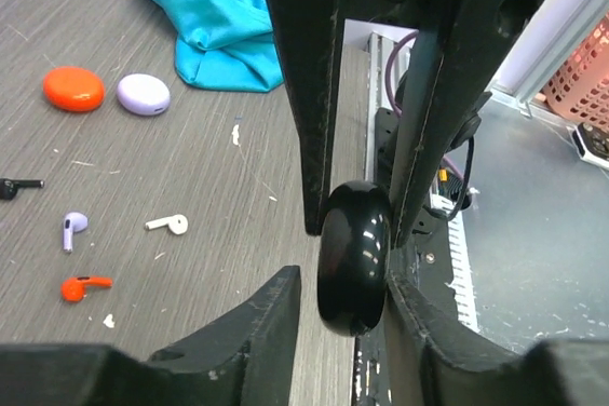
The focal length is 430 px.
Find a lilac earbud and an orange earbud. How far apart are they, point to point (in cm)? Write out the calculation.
Lilac earbud: at (76, 222), depth ≈ 32.6 cm
Orange earbud: at (72, 289), depth ≈ 29.6 cm
Difference across the image ≈ 5.0 cm
Depth difference = 32.6 − 29.6 = 3.0 cm
Straight-line distance = √(difference across the image² + depth difference²) = √(5.0² + 3.0²) = 5.8 cm
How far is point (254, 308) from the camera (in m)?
0.103
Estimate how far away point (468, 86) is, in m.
0.105
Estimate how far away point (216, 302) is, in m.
0.342
